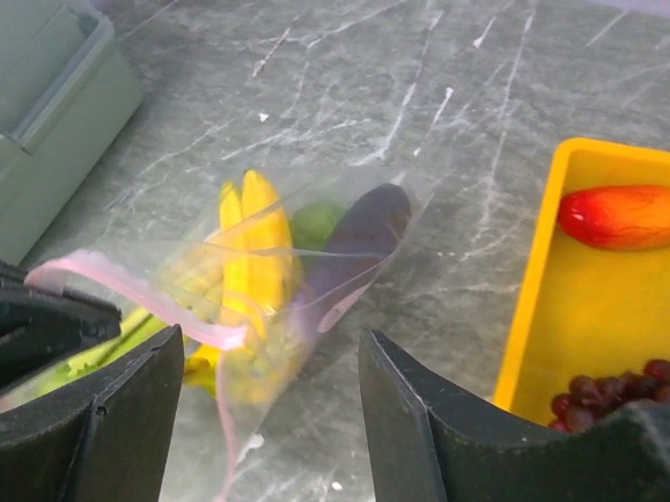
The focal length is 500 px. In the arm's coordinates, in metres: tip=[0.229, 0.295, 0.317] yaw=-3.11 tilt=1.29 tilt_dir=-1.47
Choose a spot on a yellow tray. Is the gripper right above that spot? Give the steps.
Yellow tray: pixel (615, 305)
Spot straight below the gripper: (373, 438)
Offset right in the picture ≈ 0.209 m
Offset up in the picture ≈ 0.101 m
Picture right, in the arm's axes = (cos(yaw), sin(yaw)) = (cos(-3.11), sin(-3.11)) = (-1.000, -0.032)
Picture up, in the arm's axes = (-sin(yaw), cos(yaw)) = (0.032, -1.000)
Move = offset right × picture right + offset up × picture up = 0.209 × (-1.000, -0.032) + 0.101 × (0.032, -1.000) = (-0.206, -0.108) m
Target = tip + move = (0.229, 0.295) + (-0.206, -0.108) = (0.023, 0.187) m
Distance to move = √((-0.206)² + (-0.108)²) = 0.233 m
Lined up (within 0.02 m)? 0.233 ≥ 0.02, so no
